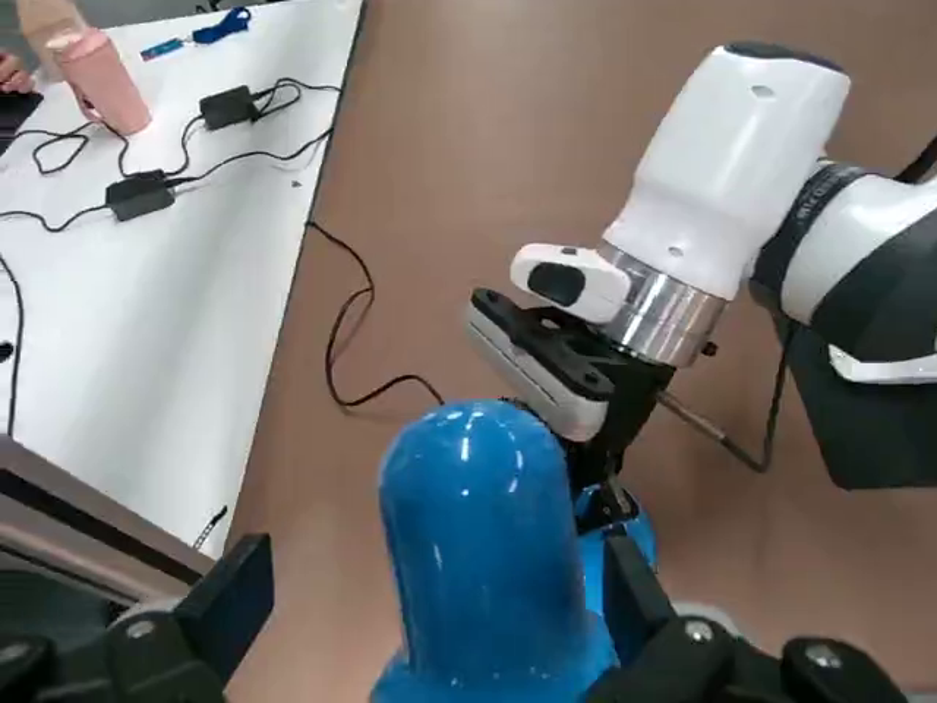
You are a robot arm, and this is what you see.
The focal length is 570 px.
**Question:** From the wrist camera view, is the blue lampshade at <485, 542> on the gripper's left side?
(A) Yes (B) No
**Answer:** B

